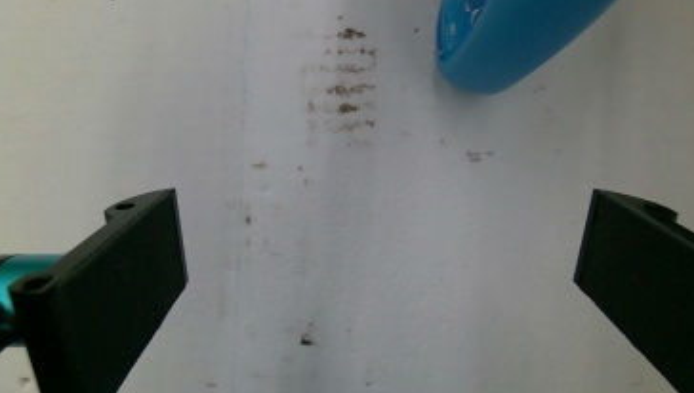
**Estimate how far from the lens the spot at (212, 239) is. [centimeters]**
23.5 cm

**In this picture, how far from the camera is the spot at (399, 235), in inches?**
9.5 in

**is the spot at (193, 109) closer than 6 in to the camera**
no

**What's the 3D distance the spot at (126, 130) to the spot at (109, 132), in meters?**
0.010 m

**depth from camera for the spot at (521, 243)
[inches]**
9.7 in

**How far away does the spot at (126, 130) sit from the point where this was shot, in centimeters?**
23.6 cm

